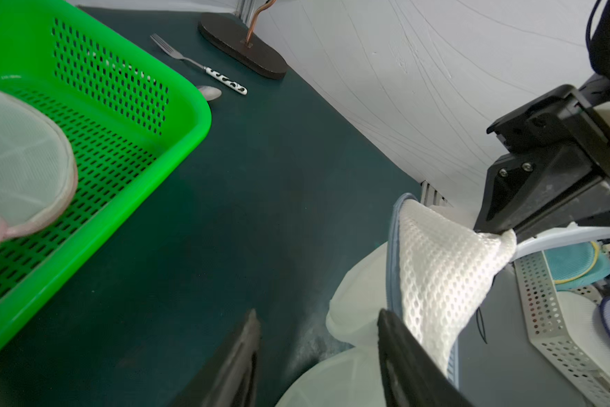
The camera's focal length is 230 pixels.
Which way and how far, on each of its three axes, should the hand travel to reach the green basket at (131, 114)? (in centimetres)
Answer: To bring the fingertips to the green basket, the gripper must move 24.3 cm to the left, 3.5 cm up and 24.8 cm forward.
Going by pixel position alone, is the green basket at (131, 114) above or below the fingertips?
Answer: In the shot, the green basket at (131, 114) is above the fingertips.
